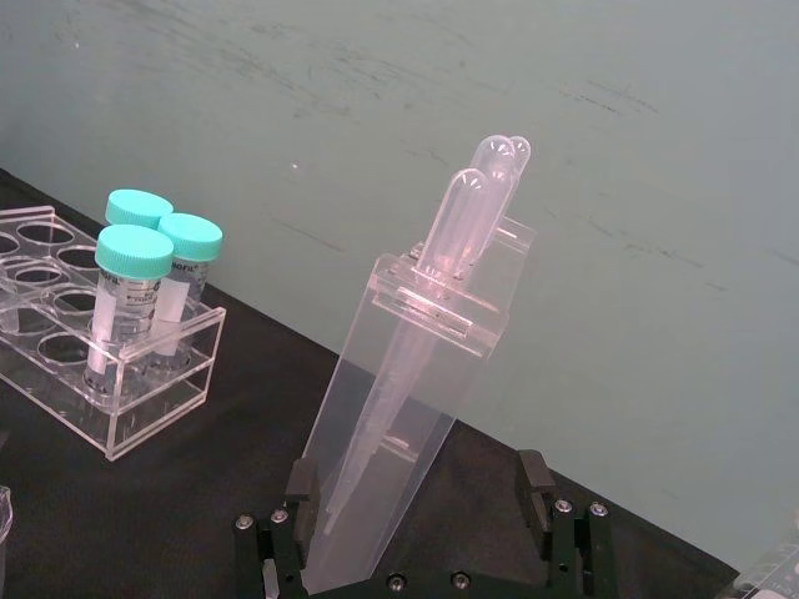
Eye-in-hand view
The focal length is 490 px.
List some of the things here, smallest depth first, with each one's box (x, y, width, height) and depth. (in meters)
plastic transfer pipette: [325, 136, 206, 398], 0.156 m
clear plastic pipette holder: [303, 215, 231, 378], 0.163 m
clear plastic container: [85, 225, 89, 184], 0.229 m
clear plastic container: [151, 213, 72, 158], 0.263 m

